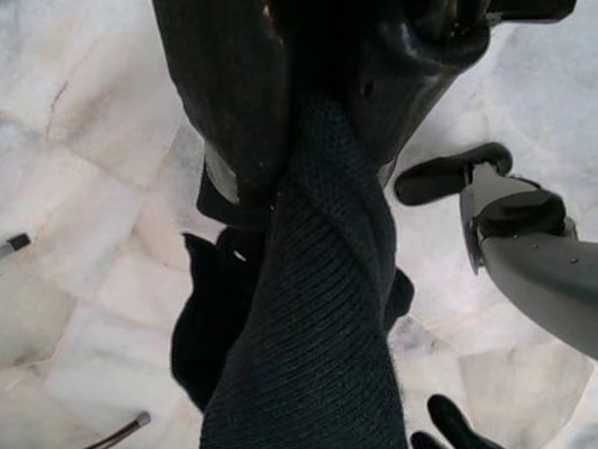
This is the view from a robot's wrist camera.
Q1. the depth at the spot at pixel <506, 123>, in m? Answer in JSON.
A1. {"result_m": 0.795}

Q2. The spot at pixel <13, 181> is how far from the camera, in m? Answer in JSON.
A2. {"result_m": 0.835}

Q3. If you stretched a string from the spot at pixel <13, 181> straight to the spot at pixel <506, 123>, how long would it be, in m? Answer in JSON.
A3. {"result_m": 0.849}

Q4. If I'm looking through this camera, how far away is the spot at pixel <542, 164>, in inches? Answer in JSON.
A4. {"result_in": 32.3}

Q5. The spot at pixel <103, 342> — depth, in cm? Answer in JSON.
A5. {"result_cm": 94.8}

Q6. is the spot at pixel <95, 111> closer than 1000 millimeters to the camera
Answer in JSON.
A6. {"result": true}

